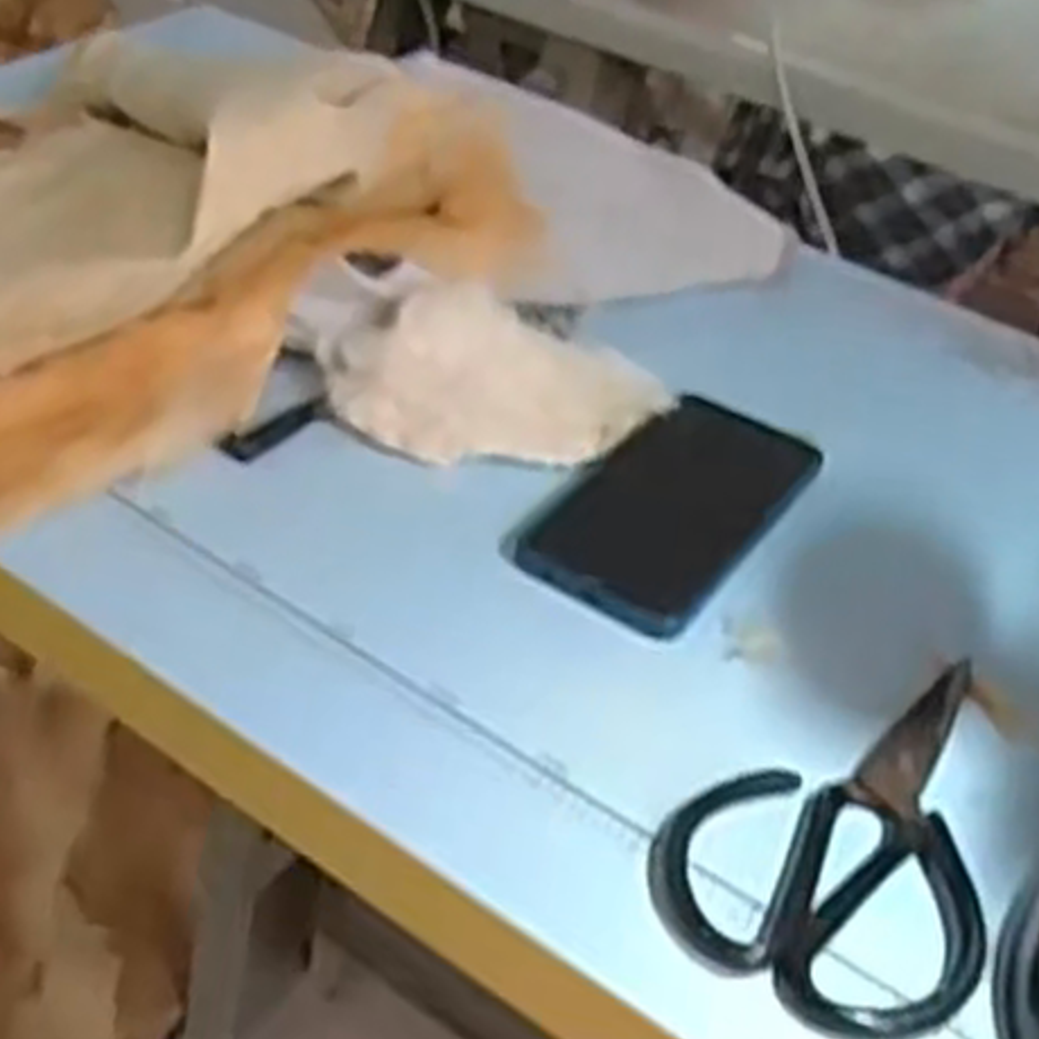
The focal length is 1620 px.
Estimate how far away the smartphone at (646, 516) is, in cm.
71.5
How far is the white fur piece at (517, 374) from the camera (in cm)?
76.3
